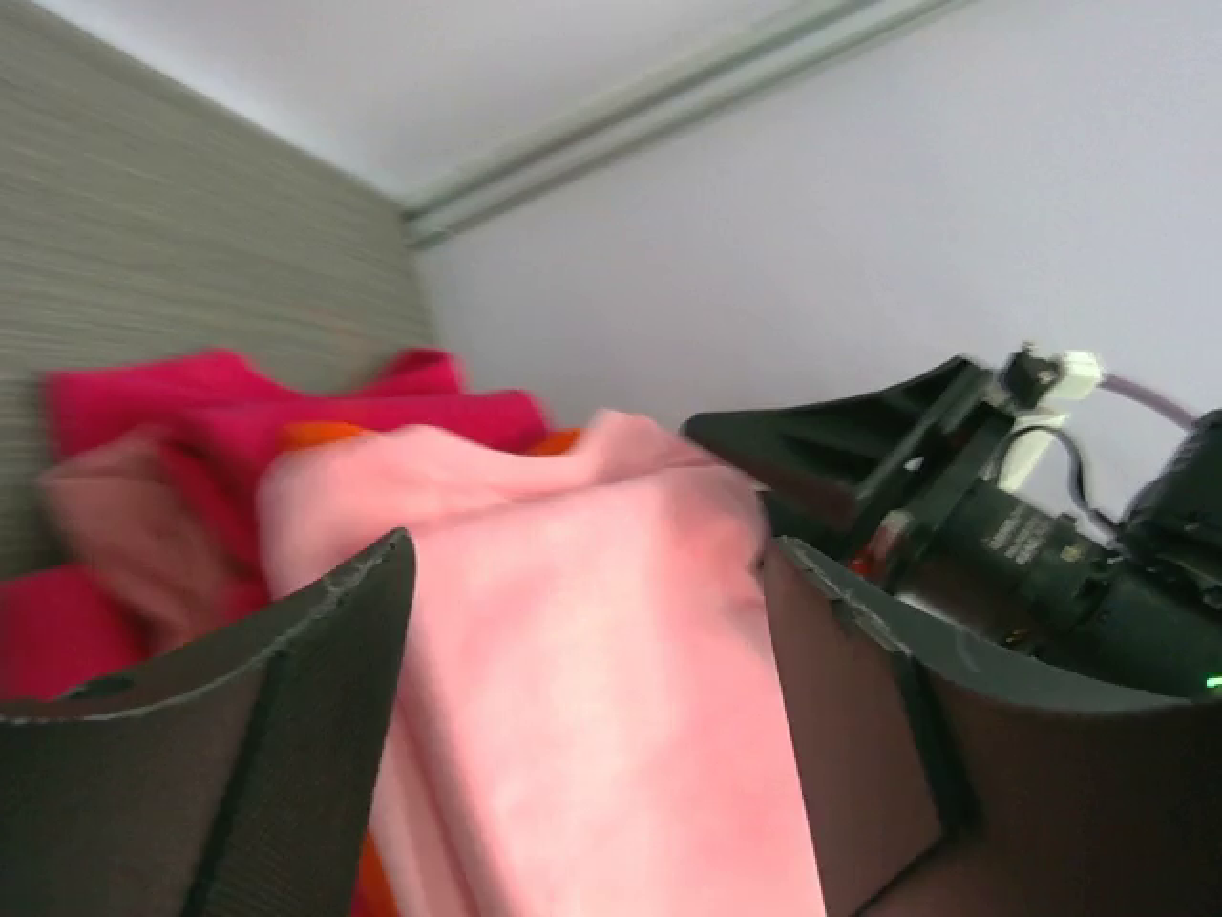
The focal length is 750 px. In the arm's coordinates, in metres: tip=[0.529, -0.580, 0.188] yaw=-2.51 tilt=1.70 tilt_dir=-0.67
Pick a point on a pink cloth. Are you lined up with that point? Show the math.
Pink cloth: at (573, 554)
Going straight down, the gripper lands at: (59, 760)
Offset right in the picture ≈ 0.041 m
Offset up in the picture ≈ 0.060 m
Picture right, in the arm's axes = (cos(yaw), sin(yaw)) = (cos(-2.51), sin(-2.51)) = (-0.807, -0.590)
Picture up, in the arm's axes = (-sin(yaw), cos(yaw)) = (0.590, -0.807)
Move = offset right × picture right + offset up × picture up = 0.041 × (-0.807, -0.590) + 0.060 × (0.590, -0.807) = (0.002, -0.073) m
Target = tip + move = (0.529, -0.580) + (0.002, -0.073) = (0.531, -0.653) m
Length of the move = √(0.002² + (-0.073)²) = 0.073 m
Lined up (within 0.02 m)? 0.073 ≥ 0.02, so no
